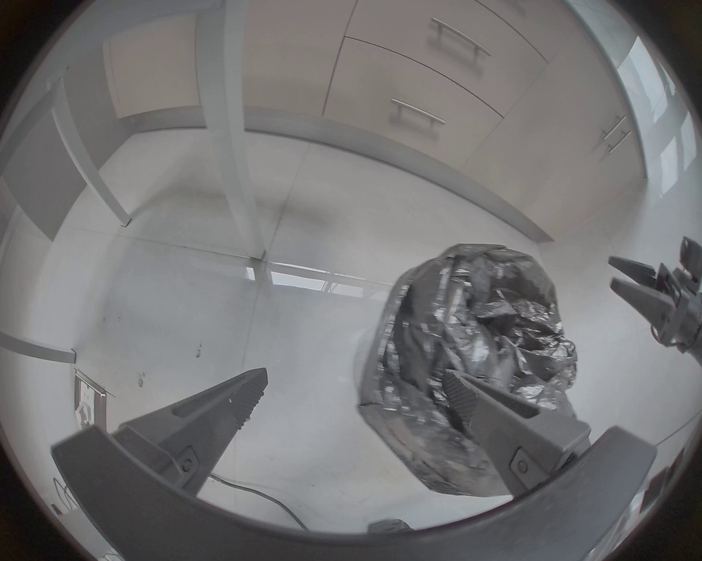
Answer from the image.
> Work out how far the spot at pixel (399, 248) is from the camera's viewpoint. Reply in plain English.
Measured from the camera, the spot at pixel (399, 248) is 45.1 cm away.
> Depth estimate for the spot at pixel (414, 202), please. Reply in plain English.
The spot at pixel (414, 202) lies at roughly 54.6 cm from the camera.
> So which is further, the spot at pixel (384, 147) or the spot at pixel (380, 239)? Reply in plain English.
Between the spot at pixel (384, 147) and the spot at pixel (380, 239), the one lying at greater depth is the spot at pixel (384, 147).
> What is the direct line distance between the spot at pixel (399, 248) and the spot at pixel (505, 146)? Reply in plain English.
The segment joining the spot at pixel (399, 248) and the spot at pixel (505, 146) has a length of 48.4 cm.
